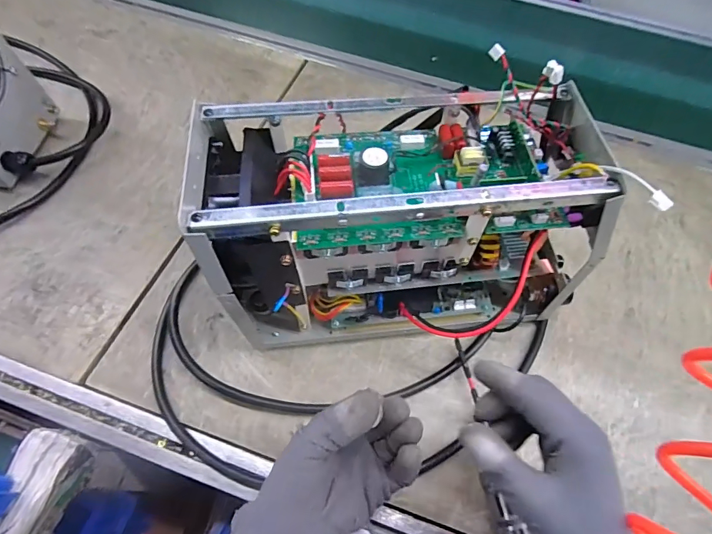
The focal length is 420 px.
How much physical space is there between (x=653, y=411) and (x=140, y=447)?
1.826 ft

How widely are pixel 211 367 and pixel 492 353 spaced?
32.5 cm

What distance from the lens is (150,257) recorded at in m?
0.56

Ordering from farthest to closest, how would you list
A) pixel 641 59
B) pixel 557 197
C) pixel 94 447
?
pixel 641 59 → pixel 94 447 → pixel 557 197

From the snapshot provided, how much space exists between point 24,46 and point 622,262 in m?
0.97

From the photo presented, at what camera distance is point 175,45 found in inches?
30.05

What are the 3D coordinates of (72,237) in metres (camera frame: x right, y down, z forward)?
(-0.363, -0.038, 0.578)

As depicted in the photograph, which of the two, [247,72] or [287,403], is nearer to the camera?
[287,403]

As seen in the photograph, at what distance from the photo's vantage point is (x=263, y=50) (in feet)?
2.48

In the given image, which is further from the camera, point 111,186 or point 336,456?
point 111,186

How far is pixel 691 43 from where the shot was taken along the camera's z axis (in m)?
0.74

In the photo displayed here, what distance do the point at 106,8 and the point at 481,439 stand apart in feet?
3.22

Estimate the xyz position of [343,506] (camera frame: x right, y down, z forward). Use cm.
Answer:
(-0.7, 16.4, 29.1)

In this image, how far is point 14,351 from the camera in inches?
19.77

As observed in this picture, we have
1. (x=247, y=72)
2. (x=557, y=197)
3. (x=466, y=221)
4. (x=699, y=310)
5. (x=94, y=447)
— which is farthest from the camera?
(x=247, y=72)

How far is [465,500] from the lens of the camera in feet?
1.37

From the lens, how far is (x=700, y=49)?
730 millimetres

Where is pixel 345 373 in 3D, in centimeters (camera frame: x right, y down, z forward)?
(-1.0, 12.2, 48.2)

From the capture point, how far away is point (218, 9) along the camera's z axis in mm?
902

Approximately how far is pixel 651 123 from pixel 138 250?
3.176 ft

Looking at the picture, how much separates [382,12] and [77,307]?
28.52 inches

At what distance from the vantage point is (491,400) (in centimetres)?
29.3
